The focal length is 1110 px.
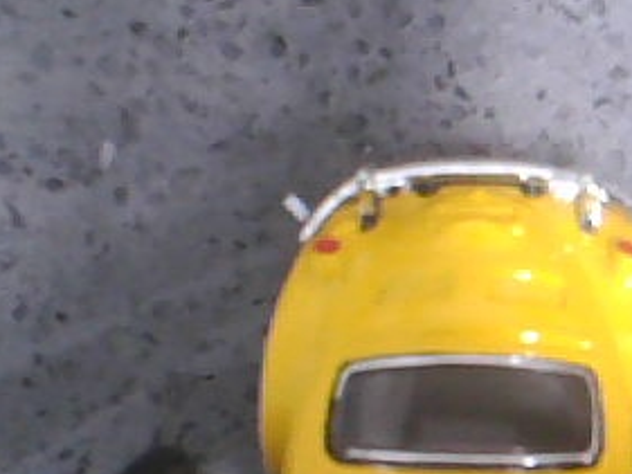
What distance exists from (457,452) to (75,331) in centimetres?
6.0

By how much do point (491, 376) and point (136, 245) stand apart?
5.4 cm

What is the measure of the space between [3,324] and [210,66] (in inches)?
1.61

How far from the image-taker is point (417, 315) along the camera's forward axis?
0.345 feet

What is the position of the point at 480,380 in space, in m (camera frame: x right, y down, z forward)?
(0.015, 0.013, 0.100)

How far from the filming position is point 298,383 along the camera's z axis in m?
0.113

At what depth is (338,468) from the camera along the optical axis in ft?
0.332

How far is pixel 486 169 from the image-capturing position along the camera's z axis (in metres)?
0.122

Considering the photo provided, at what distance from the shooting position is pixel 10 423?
0.469ft

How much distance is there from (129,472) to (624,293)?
50 millimetres

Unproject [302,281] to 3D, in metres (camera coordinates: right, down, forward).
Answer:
(-0.001, 0.005, 0.118)

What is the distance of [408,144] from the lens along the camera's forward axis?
0.426 ft

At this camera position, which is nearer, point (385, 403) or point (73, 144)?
point (385, 403)

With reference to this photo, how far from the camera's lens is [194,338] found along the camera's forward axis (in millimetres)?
137

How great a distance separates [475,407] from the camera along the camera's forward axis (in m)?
0.099

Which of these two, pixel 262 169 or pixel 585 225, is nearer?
pixel 585 225

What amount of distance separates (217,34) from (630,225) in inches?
2.10

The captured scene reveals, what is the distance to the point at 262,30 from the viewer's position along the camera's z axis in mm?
132

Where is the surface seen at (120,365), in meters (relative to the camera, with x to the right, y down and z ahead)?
(-0.024, 0.016, 0.139)

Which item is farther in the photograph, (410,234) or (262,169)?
(262,169)

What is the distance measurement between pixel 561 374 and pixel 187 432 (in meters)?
0.056
